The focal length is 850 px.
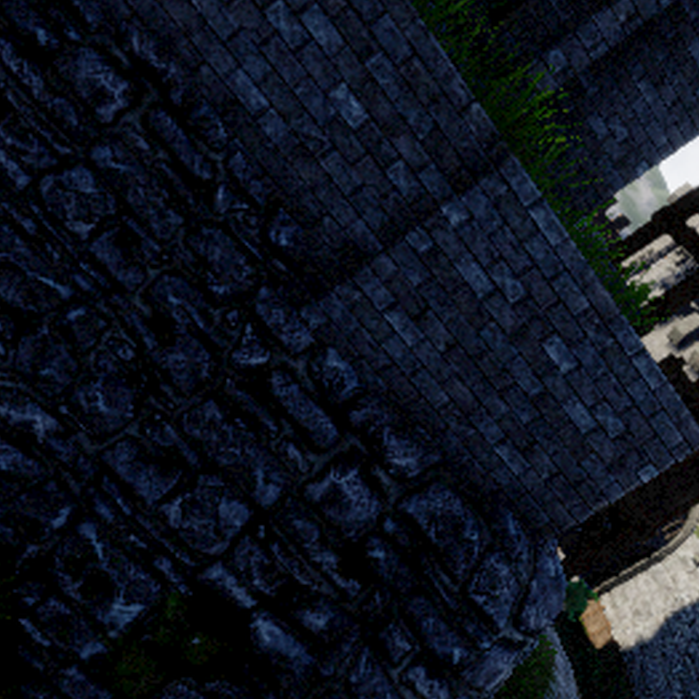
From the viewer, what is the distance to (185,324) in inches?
287

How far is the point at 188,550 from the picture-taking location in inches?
313

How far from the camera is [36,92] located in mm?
6598

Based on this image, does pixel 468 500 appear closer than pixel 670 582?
Yes

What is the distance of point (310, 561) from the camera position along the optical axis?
8047 mm

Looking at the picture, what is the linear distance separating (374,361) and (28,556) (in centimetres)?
358

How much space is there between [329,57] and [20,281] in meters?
3.04

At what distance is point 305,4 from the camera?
648 centimetres

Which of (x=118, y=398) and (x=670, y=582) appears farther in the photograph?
(x=670, y=582)

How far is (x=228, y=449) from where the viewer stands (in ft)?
25.0

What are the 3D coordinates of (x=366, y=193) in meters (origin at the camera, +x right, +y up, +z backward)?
(0.15, 1.28, -7.08)

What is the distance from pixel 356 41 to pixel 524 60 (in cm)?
491

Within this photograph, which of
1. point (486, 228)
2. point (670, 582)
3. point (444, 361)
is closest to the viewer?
point (486, 228)

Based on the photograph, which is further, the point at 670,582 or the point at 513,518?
the point at 670,582

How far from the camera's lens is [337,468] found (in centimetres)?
777

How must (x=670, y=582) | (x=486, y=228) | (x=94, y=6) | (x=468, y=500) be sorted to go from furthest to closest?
(x=670, y=582) > (x=468, y=500) > (x=486, y=228) > (x=94, y=6)

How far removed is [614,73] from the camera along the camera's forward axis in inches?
436

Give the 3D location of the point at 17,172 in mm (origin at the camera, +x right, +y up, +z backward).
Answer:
(-2554, 1359, -6750)

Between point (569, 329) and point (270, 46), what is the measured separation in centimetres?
343

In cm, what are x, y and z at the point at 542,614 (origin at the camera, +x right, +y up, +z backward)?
(194, -266, -837)

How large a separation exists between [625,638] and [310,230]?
30.2 m

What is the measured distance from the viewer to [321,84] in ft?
22.1

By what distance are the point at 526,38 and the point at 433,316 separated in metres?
5.07
